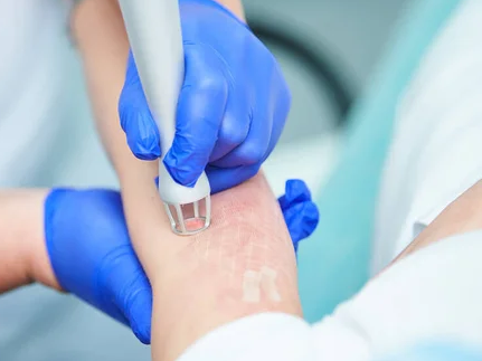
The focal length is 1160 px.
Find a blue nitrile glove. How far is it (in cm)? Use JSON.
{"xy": [114, 257], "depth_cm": 71.9}
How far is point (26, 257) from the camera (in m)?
0.76
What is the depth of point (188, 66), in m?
0.64
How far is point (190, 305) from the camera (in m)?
0.63
